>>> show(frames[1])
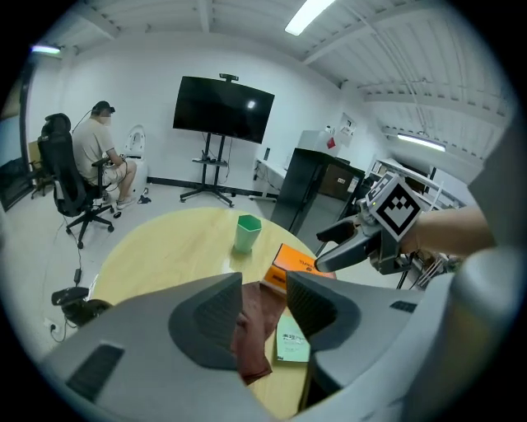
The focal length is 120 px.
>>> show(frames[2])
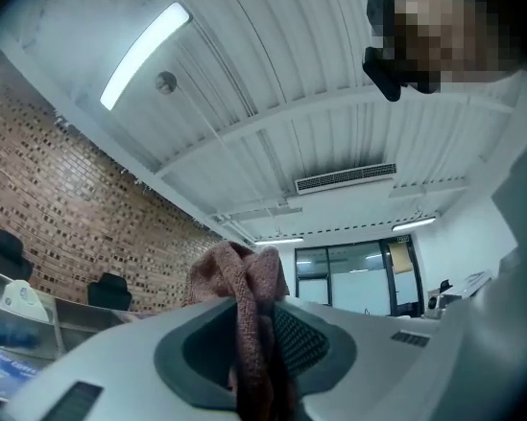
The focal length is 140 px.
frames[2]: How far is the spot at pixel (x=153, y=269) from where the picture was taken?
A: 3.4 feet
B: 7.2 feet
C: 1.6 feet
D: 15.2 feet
B

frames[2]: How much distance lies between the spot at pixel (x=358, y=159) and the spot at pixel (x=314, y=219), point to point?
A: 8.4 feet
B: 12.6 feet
A

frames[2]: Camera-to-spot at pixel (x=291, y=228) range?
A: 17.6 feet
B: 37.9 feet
A

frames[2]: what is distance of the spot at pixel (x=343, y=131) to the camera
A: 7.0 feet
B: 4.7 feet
A

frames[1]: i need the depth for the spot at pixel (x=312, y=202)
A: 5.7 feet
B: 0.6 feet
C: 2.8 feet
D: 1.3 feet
C

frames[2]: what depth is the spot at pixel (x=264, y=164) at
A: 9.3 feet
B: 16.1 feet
A

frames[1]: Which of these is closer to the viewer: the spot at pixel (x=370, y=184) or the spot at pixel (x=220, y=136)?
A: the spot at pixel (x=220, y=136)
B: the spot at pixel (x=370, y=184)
A

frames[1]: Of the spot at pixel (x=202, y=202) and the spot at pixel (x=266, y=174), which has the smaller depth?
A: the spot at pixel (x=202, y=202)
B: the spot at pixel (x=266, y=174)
A

